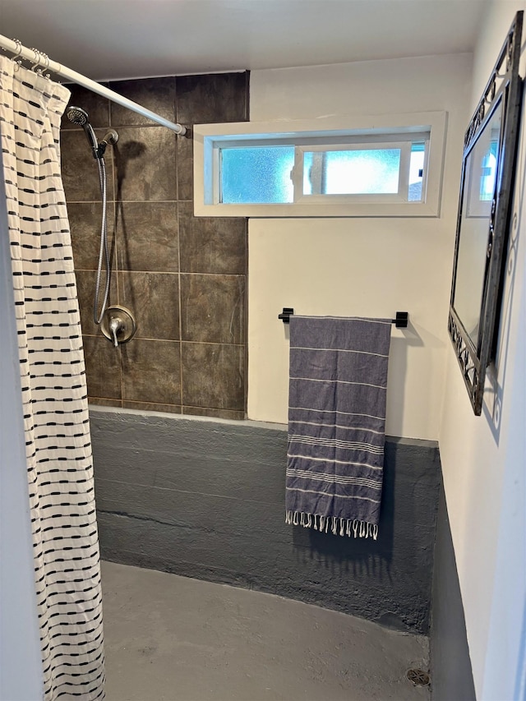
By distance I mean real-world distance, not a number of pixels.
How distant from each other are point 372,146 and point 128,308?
1.29 m

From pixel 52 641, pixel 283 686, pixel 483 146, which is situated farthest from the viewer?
pixel 283 686

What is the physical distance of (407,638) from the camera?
209 centimetres

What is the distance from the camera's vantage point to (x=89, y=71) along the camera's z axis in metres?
2.11

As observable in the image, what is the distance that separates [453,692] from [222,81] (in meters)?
2.22

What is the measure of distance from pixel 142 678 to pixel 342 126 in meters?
2.26

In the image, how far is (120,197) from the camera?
2234 mm

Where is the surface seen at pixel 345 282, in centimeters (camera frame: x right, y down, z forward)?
(34, -28, 204)

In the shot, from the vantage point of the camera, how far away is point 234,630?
209 cm

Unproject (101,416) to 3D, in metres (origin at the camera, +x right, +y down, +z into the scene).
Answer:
(-0.79, 0.32, 2.40)

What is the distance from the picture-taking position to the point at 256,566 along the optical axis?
2.30m

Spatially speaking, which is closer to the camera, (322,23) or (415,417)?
(322,23)

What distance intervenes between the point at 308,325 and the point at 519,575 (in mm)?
1469

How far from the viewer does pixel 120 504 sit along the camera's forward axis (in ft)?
8.04

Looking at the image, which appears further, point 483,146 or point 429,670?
point 429,670

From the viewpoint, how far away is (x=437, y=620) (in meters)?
1.75

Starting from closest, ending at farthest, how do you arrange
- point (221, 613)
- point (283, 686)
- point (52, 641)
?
point (52, 641) < point (283, 686) < point (221, 613)

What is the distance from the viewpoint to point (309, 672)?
1895 millimetres

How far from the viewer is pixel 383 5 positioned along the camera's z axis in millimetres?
1472

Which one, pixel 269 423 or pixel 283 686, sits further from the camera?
pixel 269 423

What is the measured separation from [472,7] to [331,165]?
732 mm

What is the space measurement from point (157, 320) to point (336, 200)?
3.18ft

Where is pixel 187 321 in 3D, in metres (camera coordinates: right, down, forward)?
(-0.35, -0.13, 2.26)
